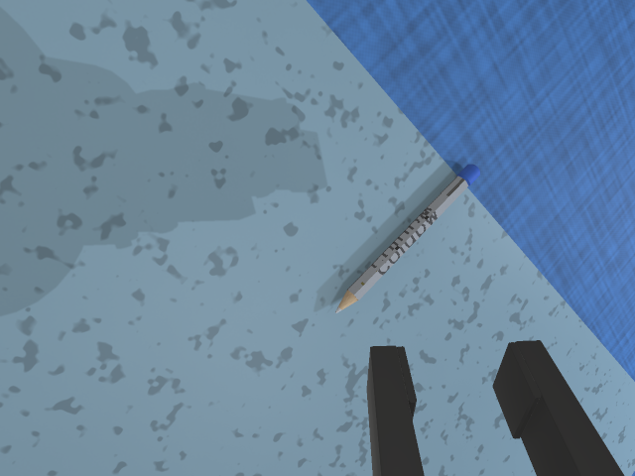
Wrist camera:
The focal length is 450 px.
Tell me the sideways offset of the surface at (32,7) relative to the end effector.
My estimate is 107 millimetres to the left.
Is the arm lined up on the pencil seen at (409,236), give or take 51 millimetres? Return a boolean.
True
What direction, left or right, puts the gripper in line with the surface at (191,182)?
Going by the photo, left.
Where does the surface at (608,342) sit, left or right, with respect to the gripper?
Should be right.
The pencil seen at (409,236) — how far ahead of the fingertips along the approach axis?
About 78 millimetres, forward only.
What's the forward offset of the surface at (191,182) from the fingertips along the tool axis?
63 millimetres more.
